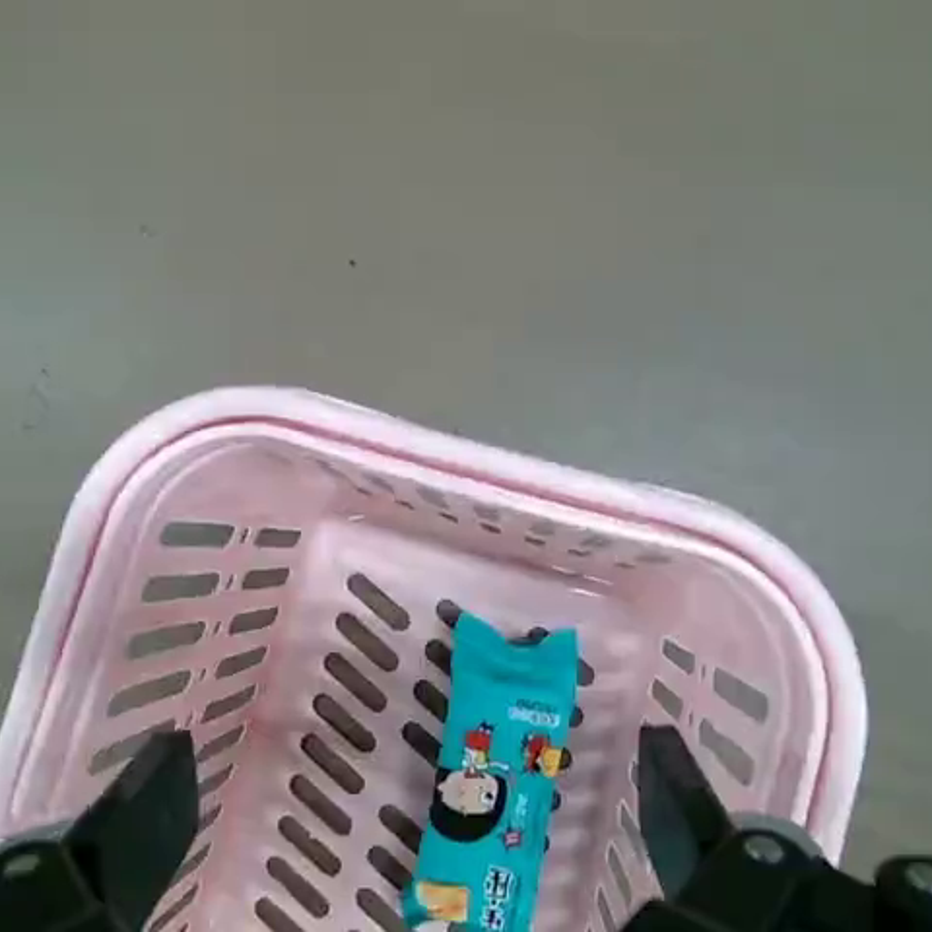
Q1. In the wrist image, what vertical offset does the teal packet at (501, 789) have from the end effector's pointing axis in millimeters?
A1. 81 mm down

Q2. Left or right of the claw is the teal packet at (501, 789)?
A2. Right

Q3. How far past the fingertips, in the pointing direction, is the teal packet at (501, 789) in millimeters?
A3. 120 mm

